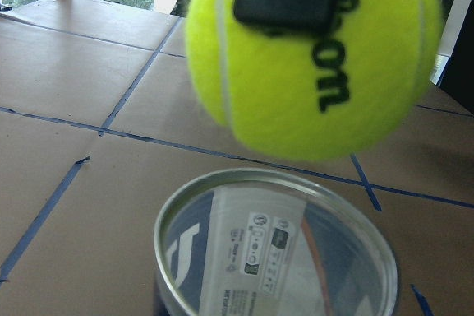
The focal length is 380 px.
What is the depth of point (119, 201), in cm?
43.6
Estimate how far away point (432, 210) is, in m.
0.540
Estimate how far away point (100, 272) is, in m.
0.348
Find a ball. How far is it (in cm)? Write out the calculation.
Location: (297, 95)
Endpoints: (186, 48), (439, 35)
Span in the image = √((439 - 186)² + (48 - 35)²) = 253 px
Real span ≈ 6.5 cm
Distance = focal length · real span / span in the image = 380 · 6.5 / 253 = 9.8 cm
